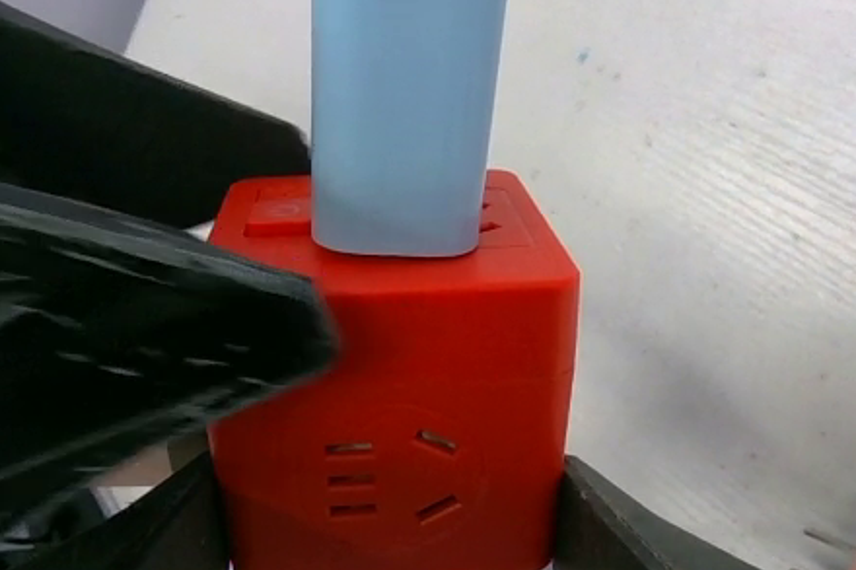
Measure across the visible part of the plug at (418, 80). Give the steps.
Actual span ≈ 2.6 cm
Opposite edges: (312, 80), (497, 80)
Span in the image = 497 - 312 = 185 px
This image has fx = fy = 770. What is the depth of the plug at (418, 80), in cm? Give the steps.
Distance = focal length · actual span / span in the image = 770 · 2.6 / 185 = 10.8 cm
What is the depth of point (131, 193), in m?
0.158
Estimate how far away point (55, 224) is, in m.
0.084
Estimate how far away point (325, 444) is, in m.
0.121
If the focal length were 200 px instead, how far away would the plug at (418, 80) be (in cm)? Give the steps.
Distance = focal length · actual span / span in the image = 200 · 2.6 / 185 = 2.8 cm
